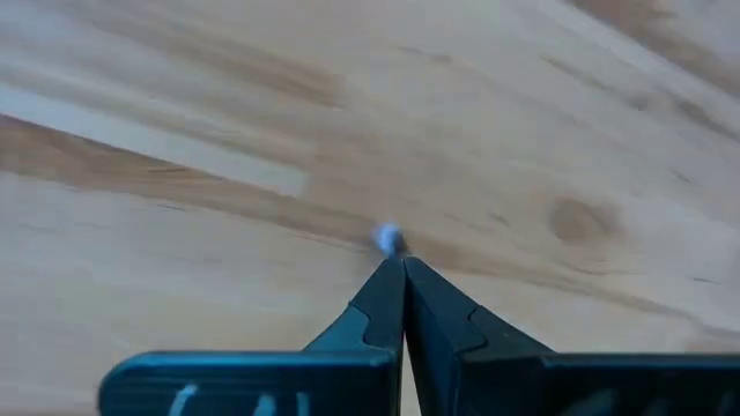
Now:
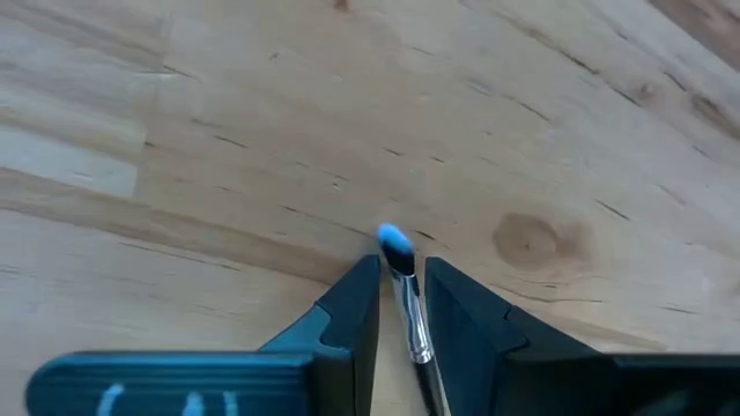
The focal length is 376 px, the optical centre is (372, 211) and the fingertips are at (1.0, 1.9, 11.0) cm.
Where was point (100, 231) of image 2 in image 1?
[273, 224]
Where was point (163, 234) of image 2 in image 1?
[317, 225]
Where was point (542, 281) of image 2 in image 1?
[590, 256]
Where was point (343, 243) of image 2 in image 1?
[440, 226]
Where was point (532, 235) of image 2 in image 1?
[578, 216]
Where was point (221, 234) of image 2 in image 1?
[358, 223]
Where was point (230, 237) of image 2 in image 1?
[364, 225]
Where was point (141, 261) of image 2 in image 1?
[297, 247]
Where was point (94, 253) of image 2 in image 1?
[264, 242]
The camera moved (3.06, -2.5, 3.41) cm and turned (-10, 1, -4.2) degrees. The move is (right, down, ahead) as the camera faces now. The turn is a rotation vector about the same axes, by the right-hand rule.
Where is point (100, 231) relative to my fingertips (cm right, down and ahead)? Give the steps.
Same point in image 1: (273, 224)
Lens distortion: small
Without the rotation = (273, 224) rotated by (10, -1, 4.2) degrees = (267, 150)
Shift in x = 267 − 100 = 167 px
Pixels from centre = 267 − 372 = -105 px
Depth = (focal length × move right − pixels from centre × move ahead) ÷ shift = (376 × 3.06 − (-105) × 3.41) ÷ 167 = (1150.56 − (-358.05)) ÷ 167 = 1508.61 ÷ 167 = 9.0 cm
Right of the camera = (x − centre x) × depth ÷ focal length = (100 − 372) × 9.0 ÷ 376 = -6.5 cm
Down from the camera = (y − centre y) × depth ÷ focal length = (231 − 211) × 9.0 ÷ 376 = 0.5 cm
From the fingertips = (right, down, depth) − fingertips = (-6.5, 0.5, 9.0) − (1.0, 1.9, 11.0) = (-7.5, -1.4, -2.0) cm
Between the fingers? no
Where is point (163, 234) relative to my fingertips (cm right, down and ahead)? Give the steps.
Same point in image 1: (317, 225)
Lens distortion: small
Without the rotation = (317, 225) rotated by (10, -1, 4.2) degrees = (311, 155)
Shift in x = 311 − 163 = 148 px
Pixels from centre = 311 − 372 = -61 px
Depth = (focal length × move right − pixels from centre × move ahead) ÷ shift = (376 × 3.06 − (-61) × 3.41) ÷ 148 = (1150.56 − (-208.01)) ÷ 148 = 1358.57 ÷ 148 = 9.2 cm
Right of the camera = (x − centre x) × depth ÷ focal length = (163 − 372) × 9.2 ÷ 376 = -5.1 cm
Down from the camera = (y − centre y) × depth ÷ focal length = (234 − 211) × 9.2 ÷ 376 = 0.6 cm
From the fingertips = (right, down, depth) − fingertips = (-5.1, 0.6, 9.2) − (1.0, 1.9, 11.0) = (-6.1, -1.3, -1.8) cm
Between the fingers? no
